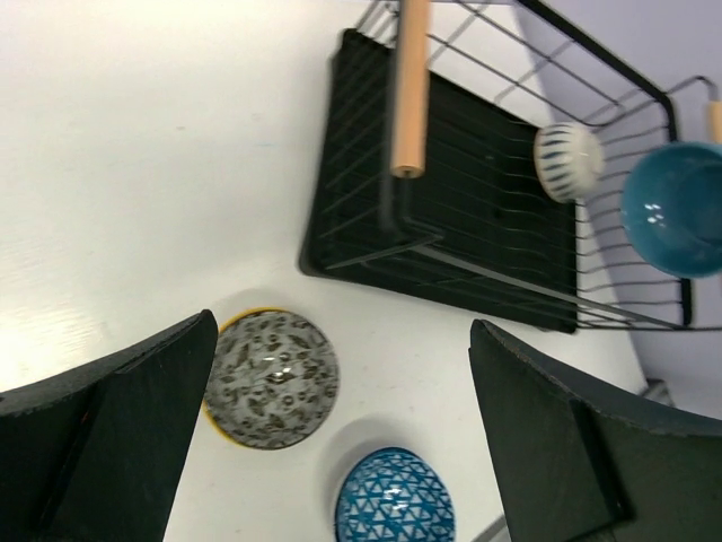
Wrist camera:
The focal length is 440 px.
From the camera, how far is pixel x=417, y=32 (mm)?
298mm.
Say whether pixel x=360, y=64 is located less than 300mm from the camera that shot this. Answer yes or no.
No.
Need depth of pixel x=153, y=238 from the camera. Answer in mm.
414mm.
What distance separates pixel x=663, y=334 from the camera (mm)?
745mm.
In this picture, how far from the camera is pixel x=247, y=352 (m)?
0.416m.
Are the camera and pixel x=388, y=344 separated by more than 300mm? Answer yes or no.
Yes.
